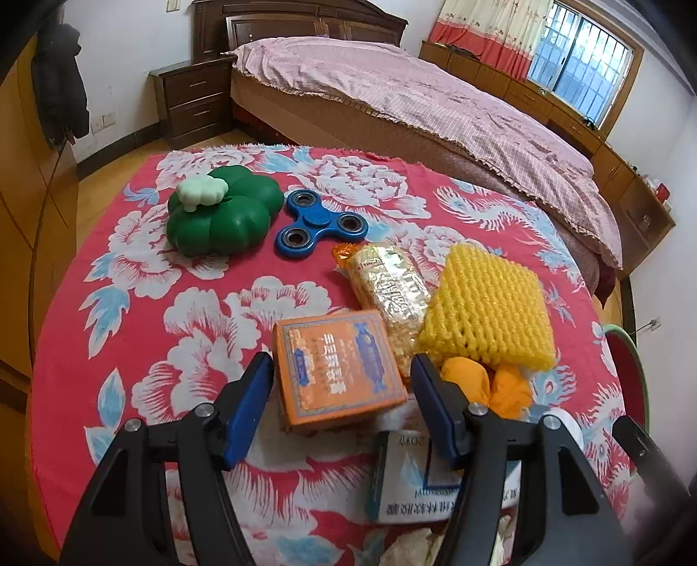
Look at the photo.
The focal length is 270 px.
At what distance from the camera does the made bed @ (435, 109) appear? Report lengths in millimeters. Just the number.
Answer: 684
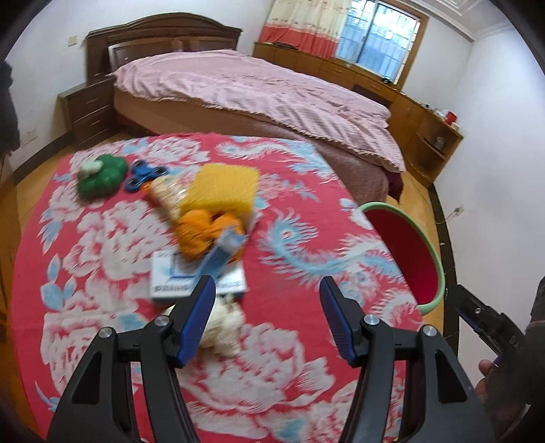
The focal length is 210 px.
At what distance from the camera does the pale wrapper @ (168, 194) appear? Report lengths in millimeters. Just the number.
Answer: 233
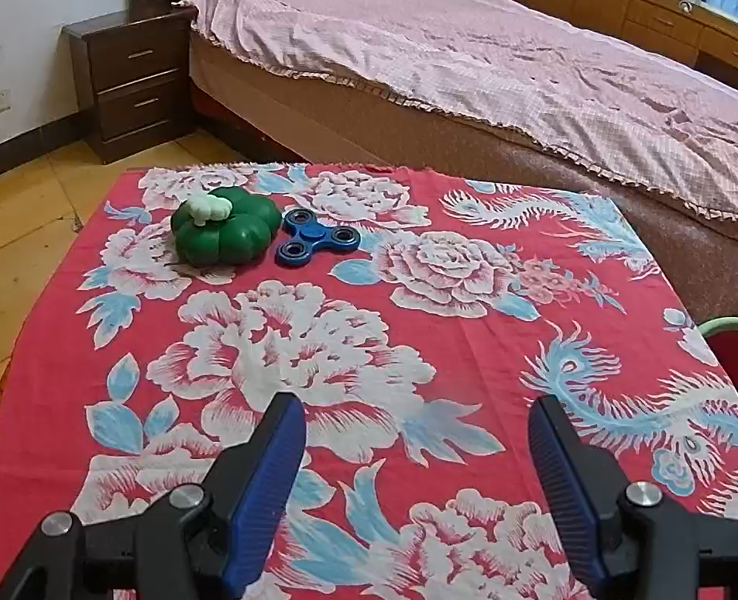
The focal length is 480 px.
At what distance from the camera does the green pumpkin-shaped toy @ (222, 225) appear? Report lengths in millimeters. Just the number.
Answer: 363
